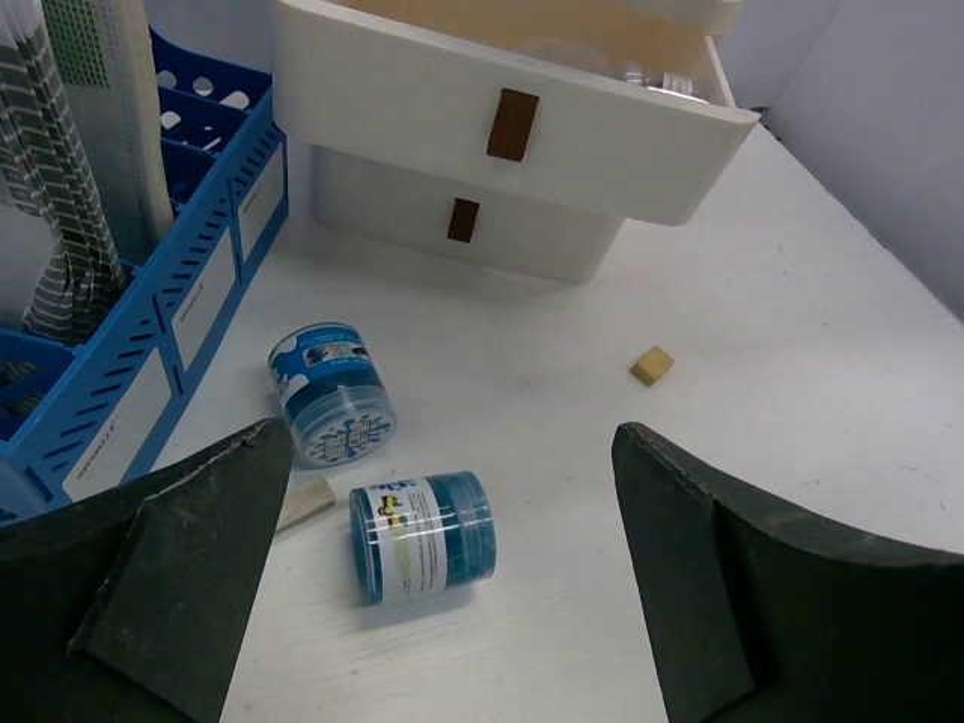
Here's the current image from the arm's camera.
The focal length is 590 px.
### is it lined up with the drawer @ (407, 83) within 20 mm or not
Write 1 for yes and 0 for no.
0

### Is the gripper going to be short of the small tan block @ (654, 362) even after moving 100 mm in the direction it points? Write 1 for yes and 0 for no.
1

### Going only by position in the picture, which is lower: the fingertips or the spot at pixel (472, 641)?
In the picture, the spot at pixel (472, 641) appears lower than the fingertips.

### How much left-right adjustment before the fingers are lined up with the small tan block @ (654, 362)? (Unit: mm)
The side-to-side move that centers the gripper on the small tan block @ (654, 362) is 157 mm right.

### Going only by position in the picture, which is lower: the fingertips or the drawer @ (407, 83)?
The fingertips are lower in the picture.

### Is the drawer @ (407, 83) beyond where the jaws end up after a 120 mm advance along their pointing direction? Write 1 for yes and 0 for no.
1

